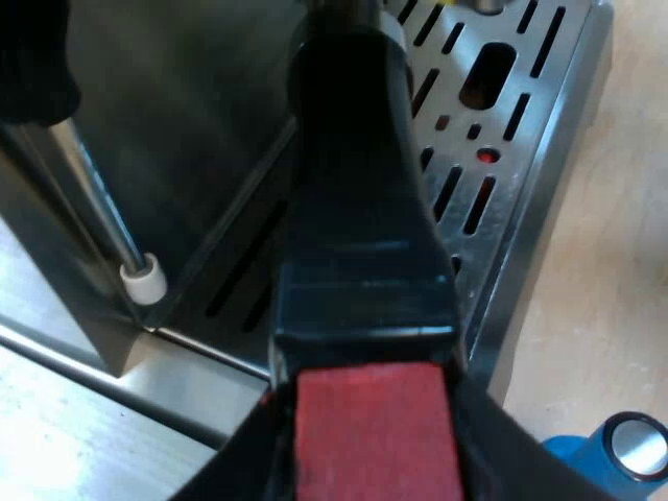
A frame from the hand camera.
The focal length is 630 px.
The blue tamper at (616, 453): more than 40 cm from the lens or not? Nope.
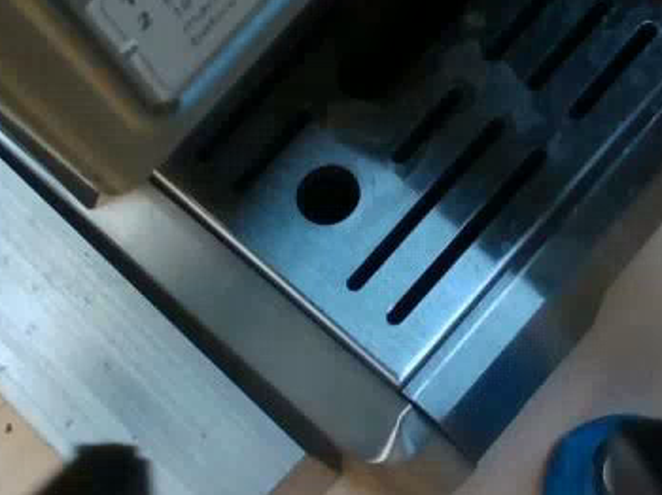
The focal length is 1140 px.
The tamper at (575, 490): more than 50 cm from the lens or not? Nope.
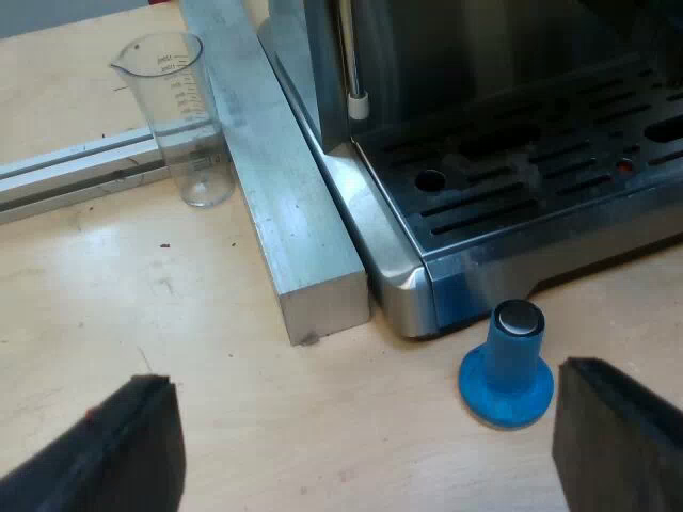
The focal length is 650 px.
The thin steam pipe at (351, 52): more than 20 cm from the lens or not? Yep.
